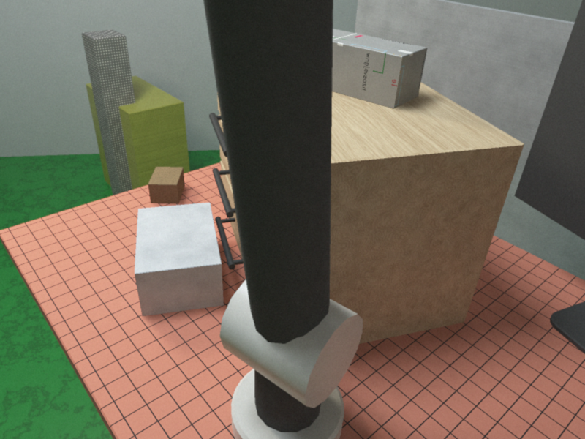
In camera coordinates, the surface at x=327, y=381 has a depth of 47.6cm.
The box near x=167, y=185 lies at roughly 97.2cm from the camera.
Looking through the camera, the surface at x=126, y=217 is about 94.6cm away.
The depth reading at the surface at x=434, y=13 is 109.8cm.
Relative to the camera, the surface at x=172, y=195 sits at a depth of 98.6cm.
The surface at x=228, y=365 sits 64.9cm from the camera.
